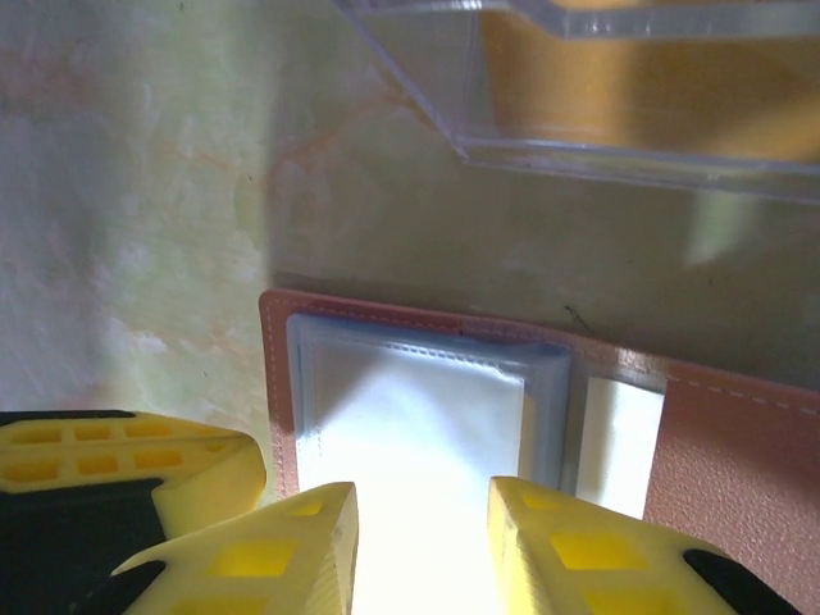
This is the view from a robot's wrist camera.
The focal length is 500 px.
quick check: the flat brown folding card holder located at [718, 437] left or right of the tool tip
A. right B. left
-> A.
